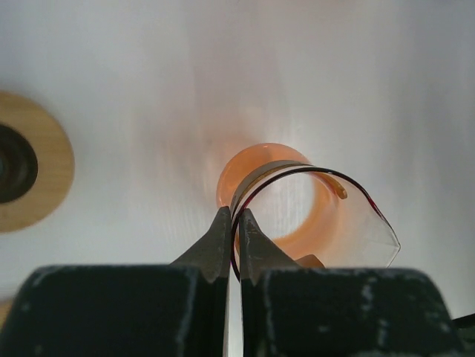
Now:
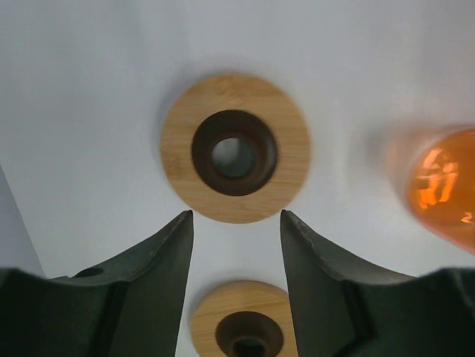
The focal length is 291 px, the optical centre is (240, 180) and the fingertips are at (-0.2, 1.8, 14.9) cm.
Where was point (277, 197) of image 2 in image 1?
[42, 203]
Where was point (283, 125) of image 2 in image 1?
[38, 135]
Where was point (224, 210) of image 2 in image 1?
out of view
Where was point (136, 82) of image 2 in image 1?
out of view
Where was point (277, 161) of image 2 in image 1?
[38, 169]
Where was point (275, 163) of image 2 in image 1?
[34, 171]
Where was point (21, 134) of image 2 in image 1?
out of view
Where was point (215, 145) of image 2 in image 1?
out of view
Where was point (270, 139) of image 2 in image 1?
[22, 149]
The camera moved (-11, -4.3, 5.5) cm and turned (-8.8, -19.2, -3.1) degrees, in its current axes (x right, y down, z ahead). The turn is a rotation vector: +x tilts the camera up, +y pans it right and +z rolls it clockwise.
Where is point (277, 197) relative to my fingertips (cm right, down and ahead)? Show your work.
Same point in image 1: (42, 203)
Lens distortion: small
With the camera's turn undone = (42, 203) rotated by (8.8, 19.2, 3.1) degrees = (162, 151)
Shift in x = 162 − 277 = -115 px
Pixels from centre = 162 − 240 = -78 px
Depth = (focal length × move right − pixels from centre × move ahead) ÷ shift = (291 × (-11) − (-78) × 5.5) ÷ (-115) = (-3201 − (-429)) ÷ (-115) = -2772 ÷ (-115) = 24.1 cm
Right of the camera = (x − centre x) × depth ÷ focal length = (277 − 240) × 24.1 ÷ 291 = 3.1 cm
Down from the camera = (y − centre y) × depth ÷ focal length = (197 − 180) × 24.1 ÷ 291 = 1.4 cm
Offset = (right, down, depth) − fingertips = (3.1, 1.4, 24.1) − (-0.2, 1.8, 14.9) = (3.3, -0.4, 9.2) cm
Would closing now pinch that exact spot? no
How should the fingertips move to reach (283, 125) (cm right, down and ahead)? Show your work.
Same point in image 1: (38, 135)
Lens distortion: small
With the camera's turn undone = (38, 135) rotated by (8.8, 19.2, 3.1) degrees = (158, 91)
Shift in x = 158 − 283 = -125 px
Pixels from centre = 158 − 240 = -82 px
Depth = (focal length × move right − pixels from centre × move ahead) ÷ shift = (291 × (-11) − (-82) × 5.5) ÷ (-125) = (-3201 − (-451)) ÷ (-125) = -2750 ÷ (-125) = 22.0 cm
Right of the camera = (x − centre x) × depth ÷ focal length = (283 − 240) × 22.0 ÷ 291 = 3.3 cm
Down from the camera = (y − centre y) × depth ÷ focal length = (125 − 180) × 22.0 ÷ 291 = -4.2 cm
Offset = (right, down, depth) − fingertips = (3.3, -4.2, 22.0) − (-0.2, 1.8, 14.9) = (3.5, -6.0, 7.1) cm
Would closing now pinch that exact spot? no
